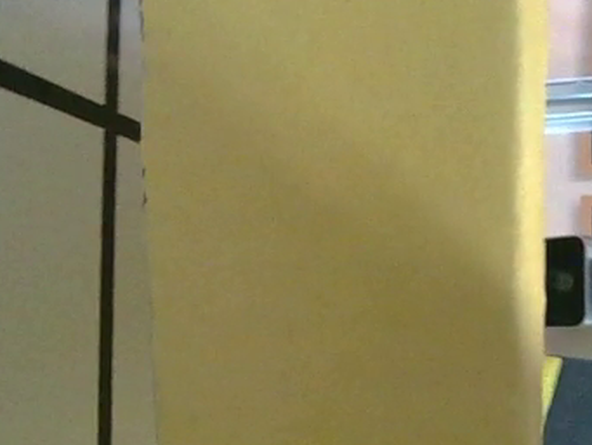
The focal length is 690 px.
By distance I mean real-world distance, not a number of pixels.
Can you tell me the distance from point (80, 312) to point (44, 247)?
0.013 metres

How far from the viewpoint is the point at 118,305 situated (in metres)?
0.123

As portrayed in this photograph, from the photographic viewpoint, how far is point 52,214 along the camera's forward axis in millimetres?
109

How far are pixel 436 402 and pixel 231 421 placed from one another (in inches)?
0.69

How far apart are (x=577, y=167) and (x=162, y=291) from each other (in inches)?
27.84

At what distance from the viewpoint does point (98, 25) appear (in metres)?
0.122

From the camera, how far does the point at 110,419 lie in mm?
119

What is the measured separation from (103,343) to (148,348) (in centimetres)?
1.4

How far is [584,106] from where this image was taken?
26.95 inches

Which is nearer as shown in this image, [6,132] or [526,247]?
[526,247]

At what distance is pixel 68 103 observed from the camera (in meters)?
0.114

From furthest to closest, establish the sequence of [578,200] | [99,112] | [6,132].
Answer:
1. [578,200]
2. [99,112]
3. [6,132]

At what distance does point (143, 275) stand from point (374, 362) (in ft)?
0.269

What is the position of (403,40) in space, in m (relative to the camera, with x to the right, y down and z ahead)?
(0.009, -0.015, 0.057)

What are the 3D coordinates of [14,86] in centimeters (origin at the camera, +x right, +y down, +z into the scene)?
(-4.0, -1.9, 10.3)

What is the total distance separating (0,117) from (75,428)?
4.9 cm

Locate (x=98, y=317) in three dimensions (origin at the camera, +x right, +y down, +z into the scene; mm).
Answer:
(-33, 16, 117)

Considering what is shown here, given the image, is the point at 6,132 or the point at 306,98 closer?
the point at 306,98

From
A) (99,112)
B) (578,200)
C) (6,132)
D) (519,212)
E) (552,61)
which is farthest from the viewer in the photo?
(578,200)

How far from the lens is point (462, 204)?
2.21 inches

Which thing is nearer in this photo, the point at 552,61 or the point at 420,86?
the point at 420,86

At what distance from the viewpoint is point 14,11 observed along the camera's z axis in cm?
10.4

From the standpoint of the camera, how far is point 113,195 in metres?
0.123
